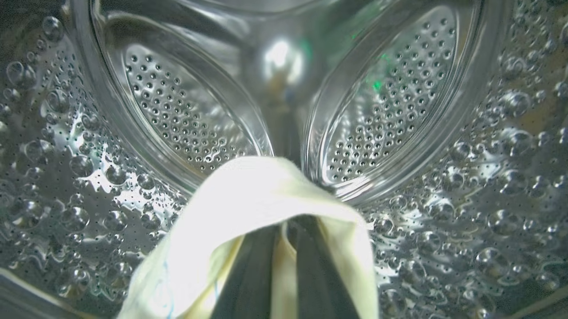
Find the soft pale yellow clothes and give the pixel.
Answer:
[249,194]

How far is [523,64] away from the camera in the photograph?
22.0cm

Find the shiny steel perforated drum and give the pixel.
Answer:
[186, 119]

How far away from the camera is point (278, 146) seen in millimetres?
321
